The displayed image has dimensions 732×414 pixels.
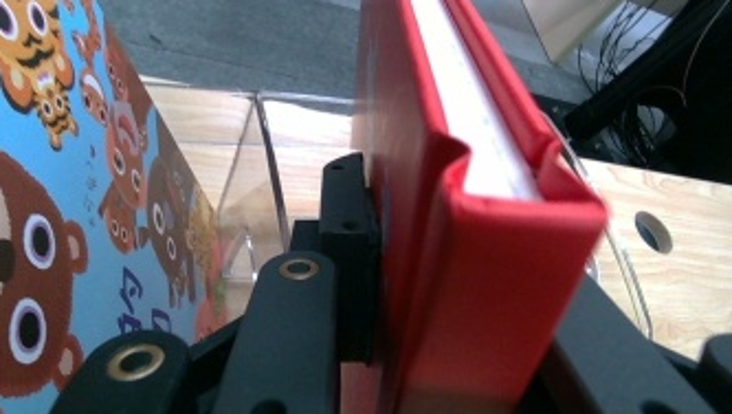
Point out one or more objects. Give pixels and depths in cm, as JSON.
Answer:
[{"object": "blue picture book", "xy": [1, 199], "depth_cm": 8.4}]

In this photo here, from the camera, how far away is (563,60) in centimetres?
202.6

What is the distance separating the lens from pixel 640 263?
48.3 cm

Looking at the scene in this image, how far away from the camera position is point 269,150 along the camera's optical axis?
20.6 centimetres

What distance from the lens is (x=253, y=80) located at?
4.325 ft

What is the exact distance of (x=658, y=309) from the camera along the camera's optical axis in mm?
457

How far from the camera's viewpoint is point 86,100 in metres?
0.126

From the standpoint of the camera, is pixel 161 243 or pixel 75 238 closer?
pixel 75 238

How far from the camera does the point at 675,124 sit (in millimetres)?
1504

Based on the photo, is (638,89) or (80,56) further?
(638,89)

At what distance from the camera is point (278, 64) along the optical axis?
1.387m

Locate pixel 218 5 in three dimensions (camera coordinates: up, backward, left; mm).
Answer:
(611, -1405, 448)

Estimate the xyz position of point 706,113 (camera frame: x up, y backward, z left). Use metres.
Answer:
(0.268, -1.387, -0.972)

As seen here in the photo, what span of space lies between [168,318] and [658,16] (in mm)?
2364

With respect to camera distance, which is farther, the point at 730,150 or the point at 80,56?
the point at 730,150

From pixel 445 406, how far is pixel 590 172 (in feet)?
1.711

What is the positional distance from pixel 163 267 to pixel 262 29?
1.403 metres

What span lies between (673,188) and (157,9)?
1310 mm
